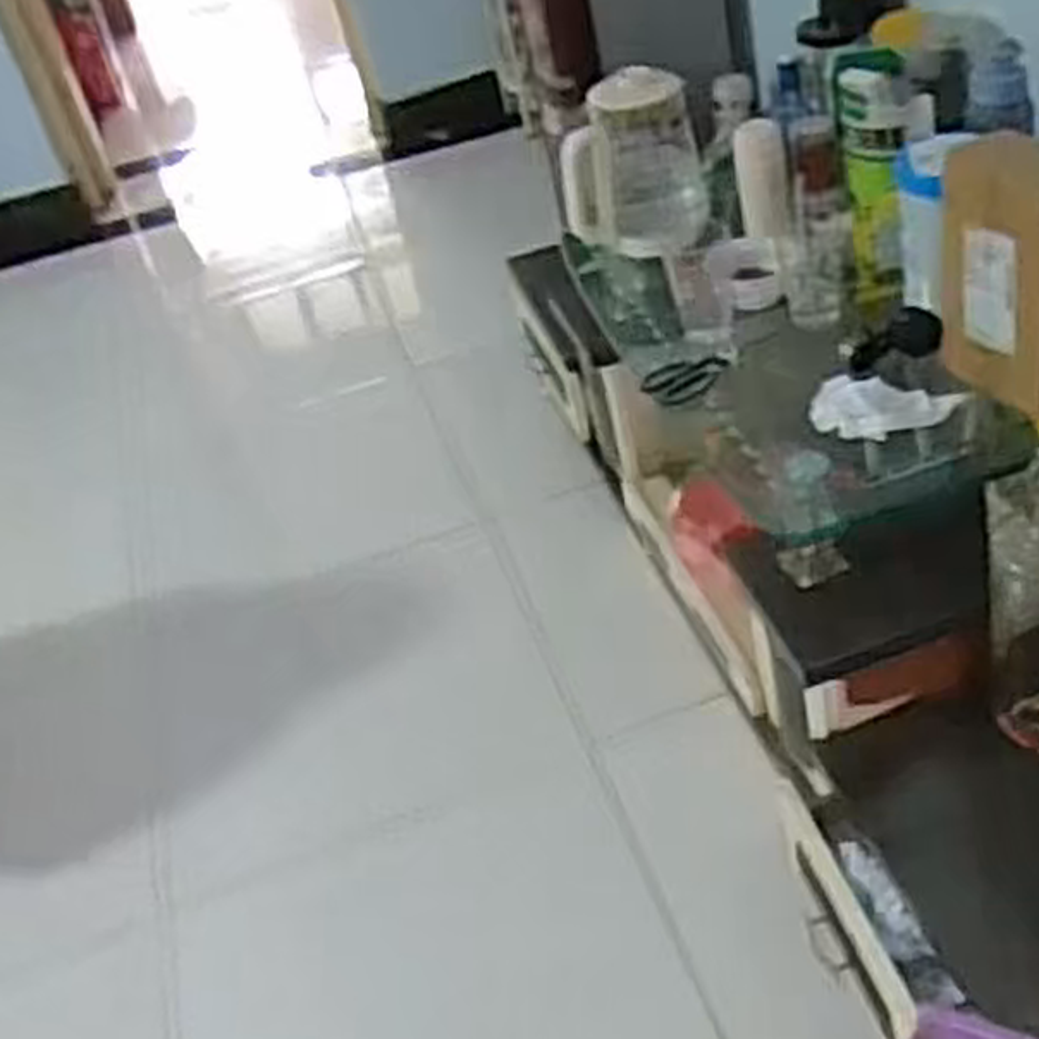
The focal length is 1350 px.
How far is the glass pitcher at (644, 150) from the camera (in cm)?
183.7
